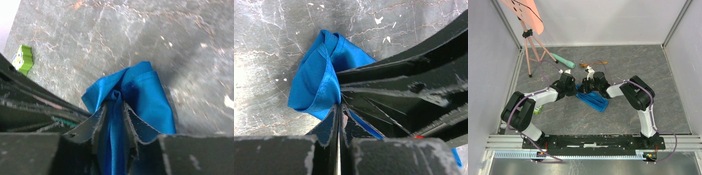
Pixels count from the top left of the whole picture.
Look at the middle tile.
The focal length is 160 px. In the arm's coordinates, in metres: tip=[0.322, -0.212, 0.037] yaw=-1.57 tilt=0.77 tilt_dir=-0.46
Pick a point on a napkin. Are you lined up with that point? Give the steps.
Napkin: at (316, 82)
Going straight down, the gripper lands at: (329, 100)
Gap right in the image ≈ -0.021 m
Gap up in the image ≈ 0.026 m
Image right, in the arm's axes = (cos(yaw), sin(yaw)) = (cos(-1.57), sin(-1.57)) = (0.001, -1.000)
Image up, in the arm's axes = (-sin(yaw), cos(yaw)) = (1.000, 0.001)
Move = gap right · image right + gap up · image up = -0.021 · (0.001, -1.000) + 0.026 · (1.000, 0.001) = (0.026, 0.021) m
Goal = tip + move = (0.322, -0.212) + (0.026, 0.021) = (0.348, -0.191) m
Distance to move = √(0.026² + 0.021²) = 0.033 m
Lined up (within 0.02 m)? 0.033 ≥ 0.02, so no
